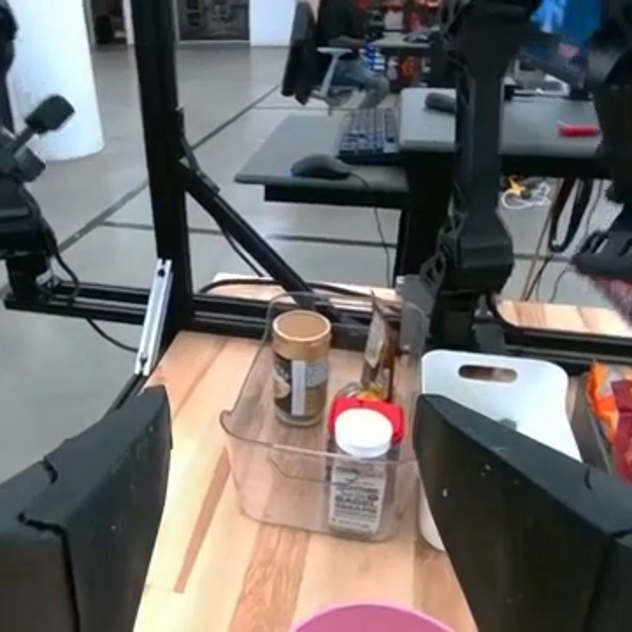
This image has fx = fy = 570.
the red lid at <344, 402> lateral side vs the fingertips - right
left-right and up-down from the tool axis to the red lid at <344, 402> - right: 82 mm, down: 196 mm
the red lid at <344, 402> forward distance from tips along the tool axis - 364 mm
